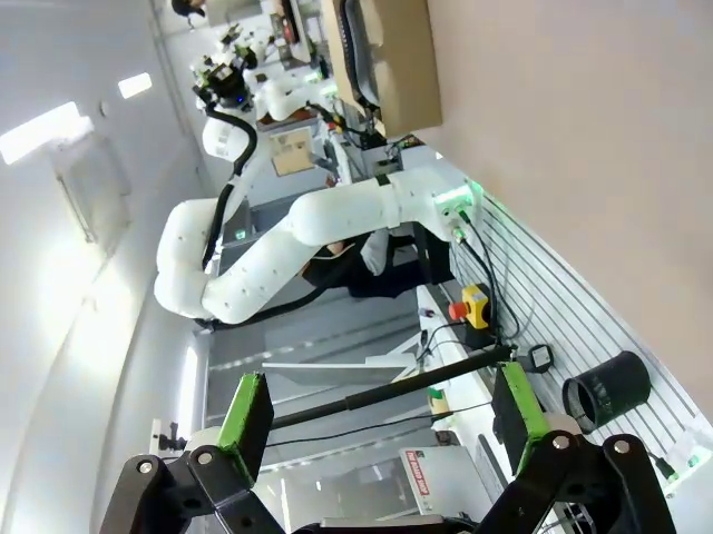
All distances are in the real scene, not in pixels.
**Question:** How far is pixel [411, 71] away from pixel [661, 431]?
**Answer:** 0.57 meters.

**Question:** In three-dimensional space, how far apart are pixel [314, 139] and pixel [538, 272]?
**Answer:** 2.96 meters.

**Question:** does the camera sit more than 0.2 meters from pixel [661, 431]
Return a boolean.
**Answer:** True

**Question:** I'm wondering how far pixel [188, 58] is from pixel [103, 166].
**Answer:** 3.16 meters.

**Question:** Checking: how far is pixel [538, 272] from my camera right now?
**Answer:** 0.65 meters.

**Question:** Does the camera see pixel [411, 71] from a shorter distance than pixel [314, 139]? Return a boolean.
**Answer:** True

